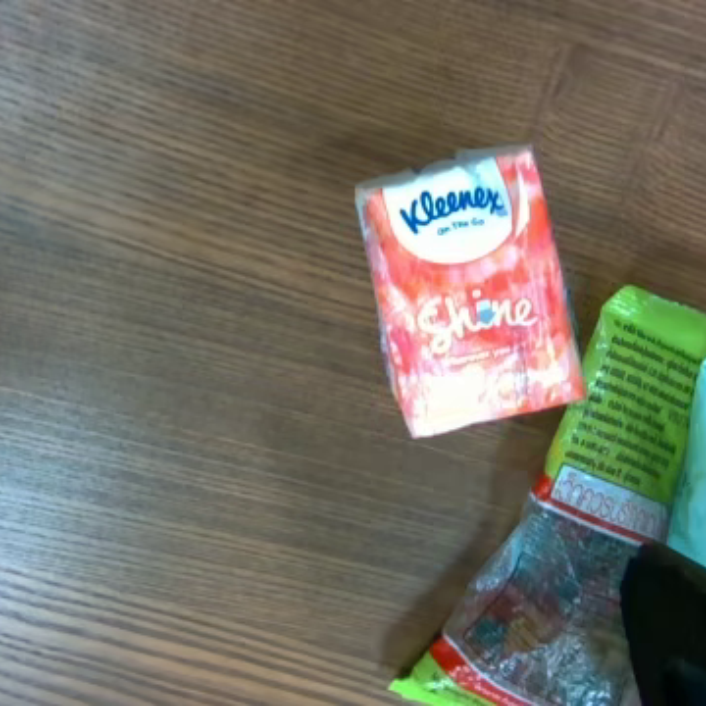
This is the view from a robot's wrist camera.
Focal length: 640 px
The small red packet at 479,350 measures 5.1 centimetres across.
The photo places the green snack bag at 524,650 at a depth of 21.5 centimetres.
The longest side of the small red packet at 479,350 is approximately 7.5 centimetres.
Between the green snack bag at 524,650 and the small red packet at 479,350, the distance is 11.1 centimetres.
